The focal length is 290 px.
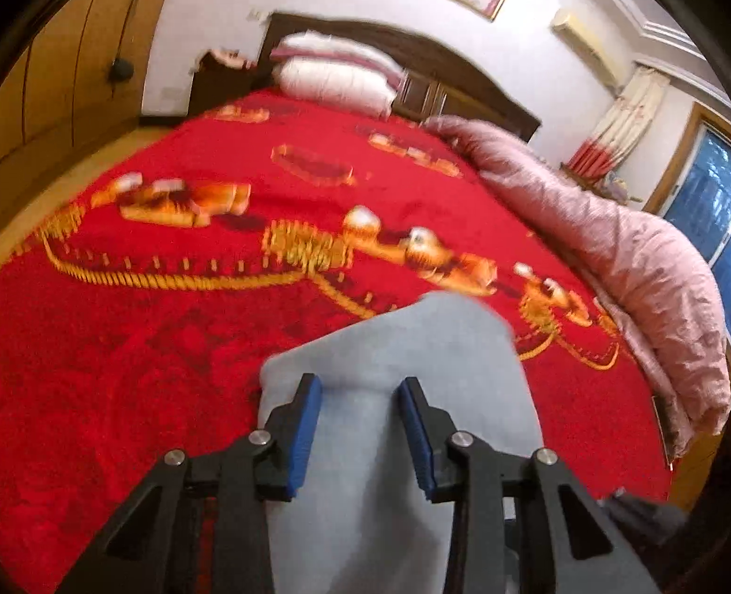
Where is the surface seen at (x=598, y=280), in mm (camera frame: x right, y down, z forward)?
(578, -49, 536)

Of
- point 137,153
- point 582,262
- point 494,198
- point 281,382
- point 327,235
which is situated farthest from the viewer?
point 494,198

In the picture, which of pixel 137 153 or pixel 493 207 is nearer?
pixel 137 153

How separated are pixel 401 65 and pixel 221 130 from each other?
1.616 metres

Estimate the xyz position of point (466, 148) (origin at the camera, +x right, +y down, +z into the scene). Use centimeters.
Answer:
(44.9, -66.4, 109.9)

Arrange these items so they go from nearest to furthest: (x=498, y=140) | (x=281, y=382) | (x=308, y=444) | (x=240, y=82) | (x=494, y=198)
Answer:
(x=308, y=444)
(x=281, y=382)
(x=494, y=198)
(x=498, y=140)
(x=240, y=82)

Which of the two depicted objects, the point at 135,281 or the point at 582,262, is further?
the point at 582,262

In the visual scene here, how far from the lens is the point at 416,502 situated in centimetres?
9.1

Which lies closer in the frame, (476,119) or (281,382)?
(281,382)

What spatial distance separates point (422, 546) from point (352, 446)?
53 millimetres

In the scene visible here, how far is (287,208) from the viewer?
287mm

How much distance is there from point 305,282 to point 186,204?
0.153 meters

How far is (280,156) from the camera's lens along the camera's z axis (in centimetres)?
41.9

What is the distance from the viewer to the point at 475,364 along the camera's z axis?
0.143 meters

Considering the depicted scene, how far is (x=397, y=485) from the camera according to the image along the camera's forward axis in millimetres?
94

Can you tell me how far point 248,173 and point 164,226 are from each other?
0.534 ft

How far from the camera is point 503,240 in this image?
47.4 cm

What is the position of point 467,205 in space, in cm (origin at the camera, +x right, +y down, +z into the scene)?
(21.2, -19.2, 55.1)

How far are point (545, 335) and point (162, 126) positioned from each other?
99.41 inches

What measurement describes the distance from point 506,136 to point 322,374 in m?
1.150

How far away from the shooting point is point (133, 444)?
92 mm

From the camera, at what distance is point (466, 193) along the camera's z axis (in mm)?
631

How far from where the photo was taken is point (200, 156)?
346 mm
